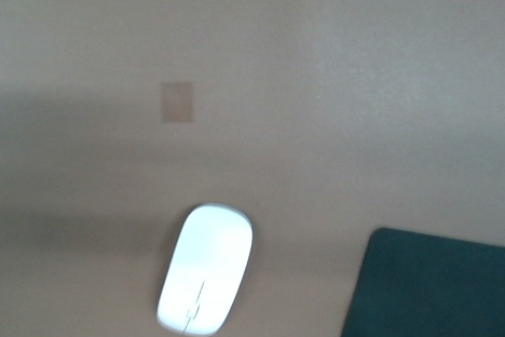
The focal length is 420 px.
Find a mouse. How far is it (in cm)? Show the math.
Position in the image: (213, 250)
Edges: (184, 334), (227, 206)
Apparent span = √((227 - 184)² + (334 - 206)²) = 135 px
Physical span ≈ 11.6 cm
Distance from the camera = focal length × physical span / apparent span = 420 × 11.6 / 135 = 36.1 cm
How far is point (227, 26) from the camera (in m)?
0.305
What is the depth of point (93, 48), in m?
0.305
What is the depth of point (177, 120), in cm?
32.1
